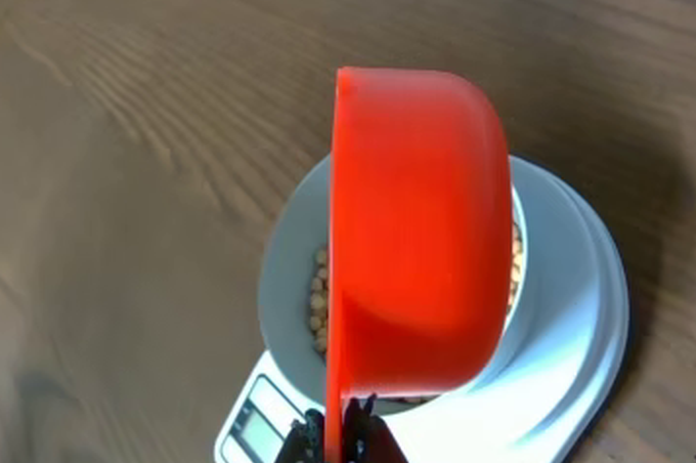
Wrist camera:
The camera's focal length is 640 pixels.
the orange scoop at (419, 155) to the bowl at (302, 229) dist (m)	0.19
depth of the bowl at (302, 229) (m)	0.29
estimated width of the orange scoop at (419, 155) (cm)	3
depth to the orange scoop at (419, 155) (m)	0.10
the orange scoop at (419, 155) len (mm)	55
